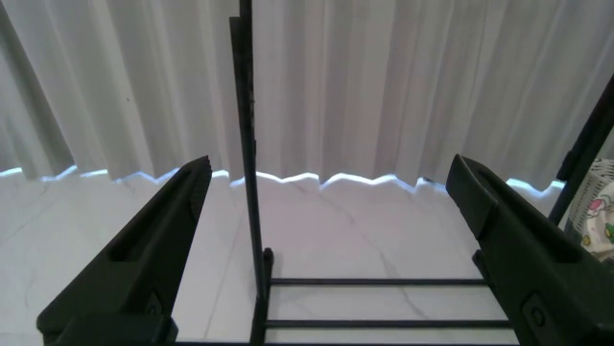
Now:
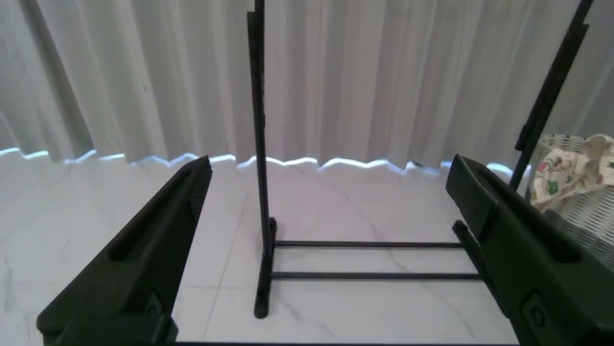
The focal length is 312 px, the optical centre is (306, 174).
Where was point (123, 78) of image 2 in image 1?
[103, 88]
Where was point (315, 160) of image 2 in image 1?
[316, 177]
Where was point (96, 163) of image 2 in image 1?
[77, 181]
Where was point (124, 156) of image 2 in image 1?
[107, 172]
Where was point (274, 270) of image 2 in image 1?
[270, 318]
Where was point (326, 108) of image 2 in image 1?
[329, 119]
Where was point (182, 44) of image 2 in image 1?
[168, 51]
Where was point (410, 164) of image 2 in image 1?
[420, 181]
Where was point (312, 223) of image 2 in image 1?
[313, 254]
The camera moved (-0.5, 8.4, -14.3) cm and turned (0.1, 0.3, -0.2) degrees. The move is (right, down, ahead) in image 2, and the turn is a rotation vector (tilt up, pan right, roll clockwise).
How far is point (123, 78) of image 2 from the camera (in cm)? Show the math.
Same point in image 1: (103, 88)
Lens distortion: small
With the camera's turn undone = (103, 88) rotated by (-0.1, -0.3, 0.2) degrees = (101, 88)
Disparity in x = 101 − 123 = -22 px
Pixels from centre = 101 − 306 = -205 px
Depth = (focal length × move right − pixels from centre × move ahead) ÷ disparity = (312 × (-0.5) − (-205) × (-14.3)) ÷ (-22) = (-156 − 2931.5) ÷ (-22) = -3087.5 ÷ (-22) = 140.3 cm
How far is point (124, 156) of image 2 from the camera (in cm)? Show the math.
Same point in image 1: (107, 172)
Lens distortion: small
With the camera's turn undone = (107, 172) rotated by (-0.1, -0.3, 0.2) degrees = (105, 172)
Disparity in x = 105 − 124 = -19 px
Pixels from centre = 105 − 306 = -201 px
Depth = (focal length × move right − pixels from centre × move ahead) ÷ disparity = (312 × (-0.5) − (-201) × (-14.3)) ÷ (-19) = (-156 − 2874.3) ÷ (-19) = -3030.3 ÷ (-19) = 159.5 cm
